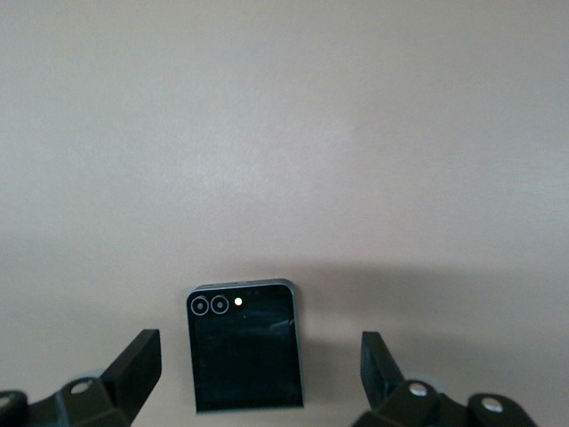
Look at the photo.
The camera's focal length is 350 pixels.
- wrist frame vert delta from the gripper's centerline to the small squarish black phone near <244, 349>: 3.5 cm down
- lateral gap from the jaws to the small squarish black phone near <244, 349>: 1.6 cm to the left
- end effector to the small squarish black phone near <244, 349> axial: 5.7 cm
